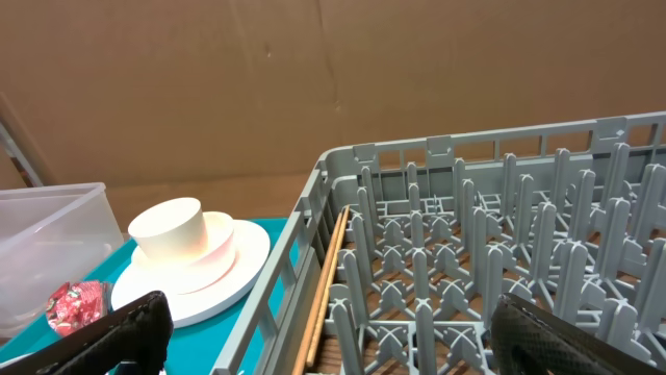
1. For alignment with the cup seen at 171,234, is a rightward move of the end effector required? Return JSON.
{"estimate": false}
2. Would a 20 in advance of the TCP along its approach vector fall short of the plates seen at 239,265? Return JSON.
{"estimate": false}
3. Should the jaws be shifted right to match up with the plates seen at 239,265? Return JSON.
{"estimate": false}
